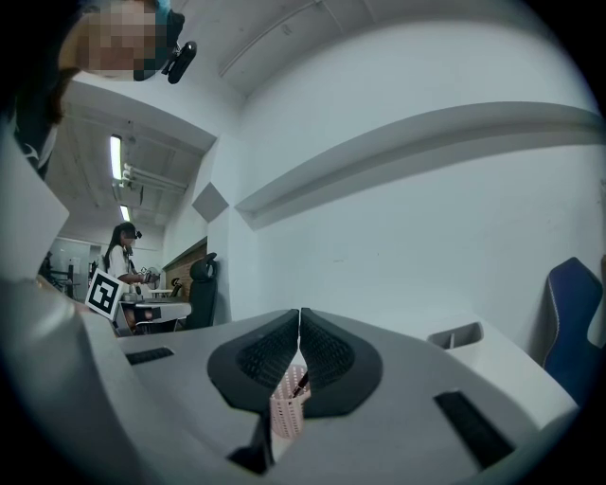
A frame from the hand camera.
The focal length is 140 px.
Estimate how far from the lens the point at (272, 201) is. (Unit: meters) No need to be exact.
I'd say 0.92 m.
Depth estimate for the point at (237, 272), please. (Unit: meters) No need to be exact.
It's about 0.84 m away.
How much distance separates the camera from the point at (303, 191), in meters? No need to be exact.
Around 0.79 m.
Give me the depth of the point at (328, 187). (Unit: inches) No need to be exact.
28 in from the camera.
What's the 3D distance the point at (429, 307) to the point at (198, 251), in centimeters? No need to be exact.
approx 239 cm
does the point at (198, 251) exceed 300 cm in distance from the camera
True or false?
False.
